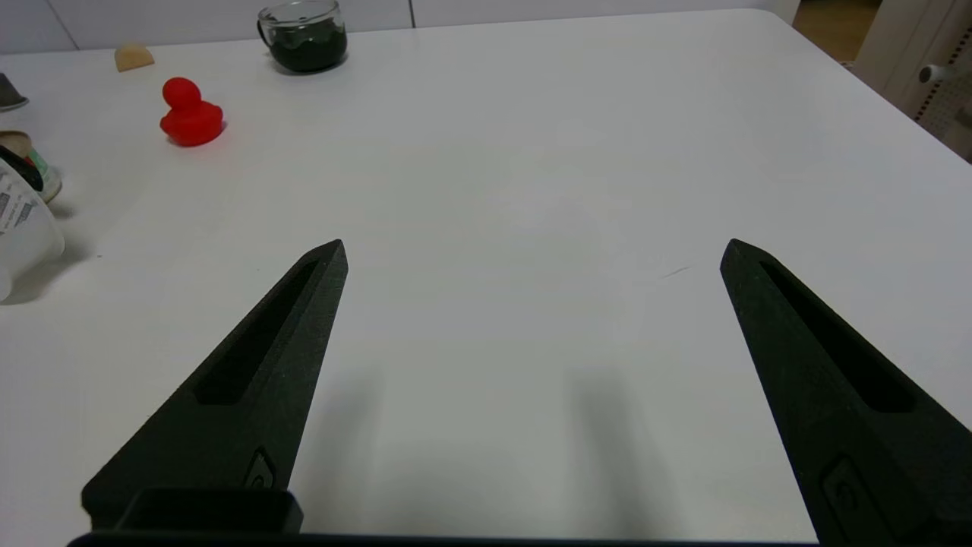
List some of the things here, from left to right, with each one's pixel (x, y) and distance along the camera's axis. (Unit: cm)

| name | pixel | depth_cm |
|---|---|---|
| white plastic container | [29, 234] | 25.9 |
| tin can | [54, 184] | 34.8 |
| beige wooden block | [127, 57] | 53.3 |
| red rubber duck | [190, 121] | 38.4 |
| glass cup | [301, 36] | 46.0 |

